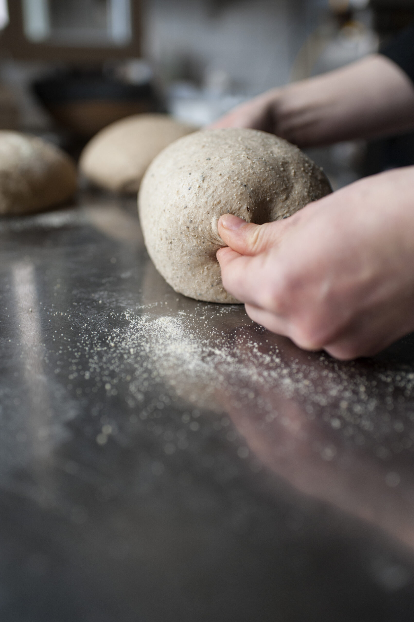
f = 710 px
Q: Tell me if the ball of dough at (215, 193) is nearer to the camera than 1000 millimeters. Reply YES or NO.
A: YES
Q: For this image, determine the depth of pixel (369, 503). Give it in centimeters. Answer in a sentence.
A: Pixel (369, 503) lies at roughly 33.6 centimeters from the camera.
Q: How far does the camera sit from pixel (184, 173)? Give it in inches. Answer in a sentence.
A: From the lens, pixel (184, 173) is about 20.1 inches away.
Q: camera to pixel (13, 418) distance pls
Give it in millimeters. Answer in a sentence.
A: From the viewpoint of this photo, pixel (13, 418) is 388 millimeters away.
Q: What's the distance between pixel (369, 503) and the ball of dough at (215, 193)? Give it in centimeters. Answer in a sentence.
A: The ball of dough at (215, 193) lies at a distance from pixel (369, 503) of about 24.5 centimeters.
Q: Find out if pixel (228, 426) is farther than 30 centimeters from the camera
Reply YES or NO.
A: YES
